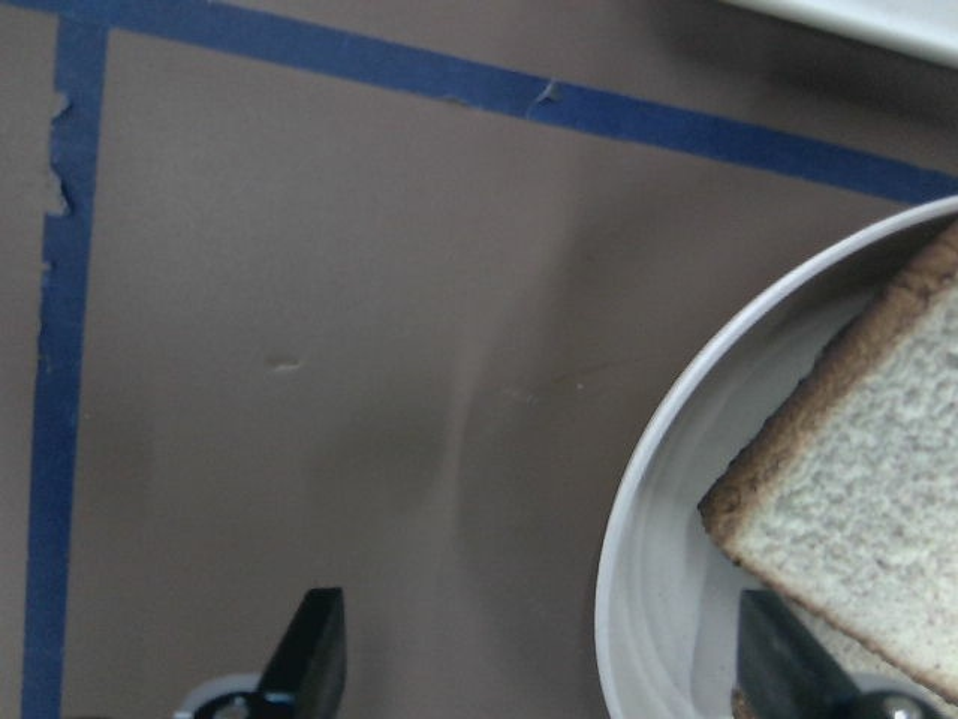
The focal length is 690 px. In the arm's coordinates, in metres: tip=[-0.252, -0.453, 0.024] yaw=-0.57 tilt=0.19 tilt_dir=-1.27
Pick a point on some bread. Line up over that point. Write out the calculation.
Bread: at (870, 510)
Spot straight below the gripper: (511, 543)
Gap right in the picture: about 0.079 m
Gap up in the picture: about 0.020 m
Picture right, in the arm's axes = (cos(yaw), sin(yaw)) = (cos(-0.57), sin(-0.57)) = (0.842, -0.540)
Picture up, in the arm's axes = (-sin(yaw), cos(yaw)) = (0.540, 0.842)
Move = gap right * picture right + gap up * picture up = 0.079 * (0.842, -0.540) + 0.020 * (0.540, 0.842) = (0.077, -0.026) m
Goal = tip + move = (-0.252, -0.453) + (0.077, -0.026) = (-0.175, -0.479) m
Length of the move = sqrt(0.077^2 + (-0.026)^2) = 0.081 m
Lined up before the move (within 0.02 m)? 0.081 >= 0.02, so no
